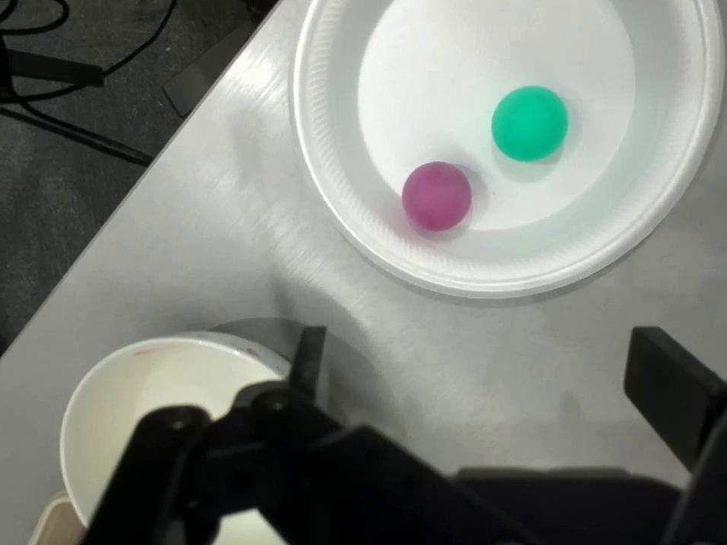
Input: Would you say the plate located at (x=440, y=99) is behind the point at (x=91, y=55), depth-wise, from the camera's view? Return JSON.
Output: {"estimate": false}
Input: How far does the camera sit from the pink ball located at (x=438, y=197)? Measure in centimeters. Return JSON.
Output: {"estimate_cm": 31.0}
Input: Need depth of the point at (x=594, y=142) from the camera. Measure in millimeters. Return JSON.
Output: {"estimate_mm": 313}
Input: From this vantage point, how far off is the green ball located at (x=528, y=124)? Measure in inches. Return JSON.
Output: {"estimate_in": 11.4}
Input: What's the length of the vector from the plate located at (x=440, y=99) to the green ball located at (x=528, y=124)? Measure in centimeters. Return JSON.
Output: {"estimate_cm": 5.9}
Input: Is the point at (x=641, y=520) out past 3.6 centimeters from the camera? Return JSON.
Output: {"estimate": true}
